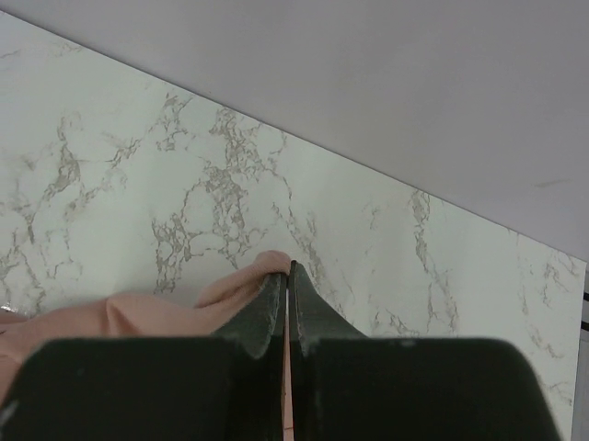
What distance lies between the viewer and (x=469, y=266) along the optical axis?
306 mm

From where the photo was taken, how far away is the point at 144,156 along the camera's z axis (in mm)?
240

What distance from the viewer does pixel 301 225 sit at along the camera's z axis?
0.27 m

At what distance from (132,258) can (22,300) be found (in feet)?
0.21

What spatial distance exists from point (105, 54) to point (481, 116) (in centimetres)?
24.4

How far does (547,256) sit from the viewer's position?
13.20 inches

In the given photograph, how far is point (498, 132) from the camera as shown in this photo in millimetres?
204

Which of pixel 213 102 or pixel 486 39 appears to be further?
pixel 213 102

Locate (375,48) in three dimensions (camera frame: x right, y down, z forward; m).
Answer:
(0.040, -0.083, 0.172)

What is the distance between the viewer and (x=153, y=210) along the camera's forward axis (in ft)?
0.78

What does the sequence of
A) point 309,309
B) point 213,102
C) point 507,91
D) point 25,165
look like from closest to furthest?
1. point 309,309
2. point 507,91
3. point 25,165
4. point 213,102

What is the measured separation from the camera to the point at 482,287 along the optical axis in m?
0.31

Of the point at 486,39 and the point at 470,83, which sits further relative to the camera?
the point at 470,83

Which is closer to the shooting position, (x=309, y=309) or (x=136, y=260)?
(x=309, y=309)

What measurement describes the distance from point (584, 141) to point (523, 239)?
162 mm

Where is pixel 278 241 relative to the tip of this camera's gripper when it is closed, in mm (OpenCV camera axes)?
(-8, -7, 110)

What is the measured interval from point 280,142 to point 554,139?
6.76 inches

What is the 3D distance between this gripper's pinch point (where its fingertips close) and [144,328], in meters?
0.11

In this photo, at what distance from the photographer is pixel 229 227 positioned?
25.0cm

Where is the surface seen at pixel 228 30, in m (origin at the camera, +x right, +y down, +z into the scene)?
(-0.034, -0.101, 0.189)

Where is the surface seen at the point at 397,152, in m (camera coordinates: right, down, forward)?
(0.074, -0.050, 0.256)

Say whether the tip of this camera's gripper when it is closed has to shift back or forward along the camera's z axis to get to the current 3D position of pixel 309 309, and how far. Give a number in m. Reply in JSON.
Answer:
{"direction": "back", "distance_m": 0.054}

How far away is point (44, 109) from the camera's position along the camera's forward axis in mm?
226

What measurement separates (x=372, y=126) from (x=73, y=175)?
0.19 m

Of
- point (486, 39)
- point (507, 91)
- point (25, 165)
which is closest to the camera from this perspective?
point (486, 39)

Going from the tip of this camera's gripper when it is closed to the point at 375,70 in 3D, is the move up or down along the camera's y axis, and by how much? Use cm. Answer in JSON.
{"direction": "up", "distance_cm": 9.9}

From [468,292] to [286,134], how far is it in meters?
0.20
